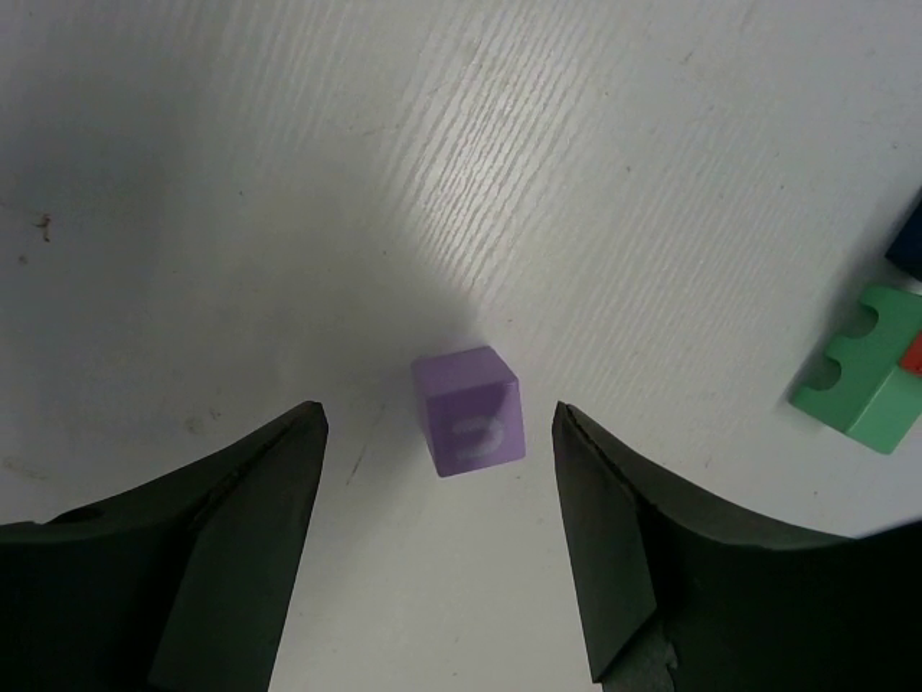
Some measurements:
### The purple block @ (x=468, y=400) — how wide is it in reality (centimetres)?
3.1cm

